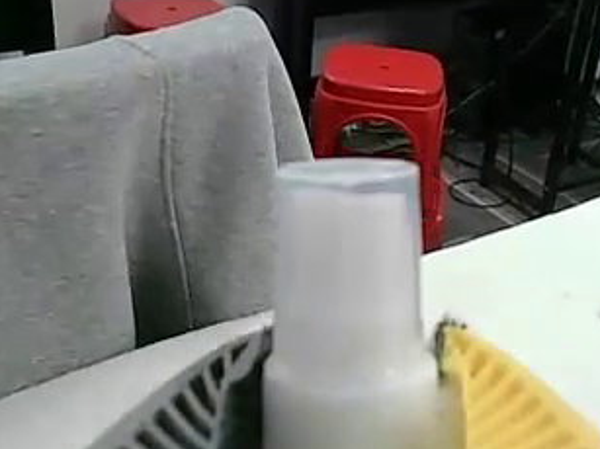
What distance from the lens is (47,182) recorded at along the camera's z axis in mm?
515

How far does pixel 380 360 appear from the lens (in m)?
0.113

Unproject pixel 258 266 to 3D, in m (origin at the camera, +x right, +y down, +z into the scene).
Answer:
(-0.029, 0.029, 0.628)

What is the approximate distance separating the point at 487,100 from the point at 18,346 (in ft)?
6.509

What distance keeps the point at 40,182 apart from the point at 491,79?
1995 mm

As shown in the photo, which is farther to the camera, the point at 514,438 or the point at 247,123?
the point at 247,123

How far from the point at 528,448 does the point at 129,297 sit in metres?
0.512

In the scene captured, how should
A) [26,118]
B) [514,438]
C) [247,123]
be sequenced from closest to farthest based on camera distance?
[514,438] → [26,118] → [247,123]

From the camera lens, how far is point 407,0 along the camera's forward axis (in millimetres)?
2456

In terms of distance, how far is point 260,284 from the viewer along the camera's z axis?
2.080ft

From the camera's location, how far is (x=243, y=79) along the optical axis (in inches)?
22.57

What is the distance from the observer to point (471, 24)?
2373mm

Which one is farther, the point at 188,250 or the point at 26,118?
the point at 188,250

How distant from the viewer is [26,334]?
55.5cm

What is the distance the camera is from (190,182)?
589 millimetres

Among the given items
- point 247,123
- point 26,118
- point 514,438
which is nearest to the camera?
point 514,438

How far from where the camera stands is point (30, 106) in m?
0.487

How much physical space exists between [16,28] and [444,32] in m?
1.282

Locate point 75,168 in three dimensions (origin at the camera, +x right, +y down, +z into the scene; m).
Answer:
(-0.129, -0.033, 0.521)

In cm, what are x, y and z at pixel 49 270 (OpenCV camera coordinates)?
(-14.8, 2.7, 54.4)

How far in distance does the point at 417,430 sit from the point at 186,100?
458 mm

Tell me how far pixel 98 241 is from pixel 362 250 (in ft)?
1.518

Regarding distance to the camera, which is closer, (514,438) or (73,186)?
(514,438)
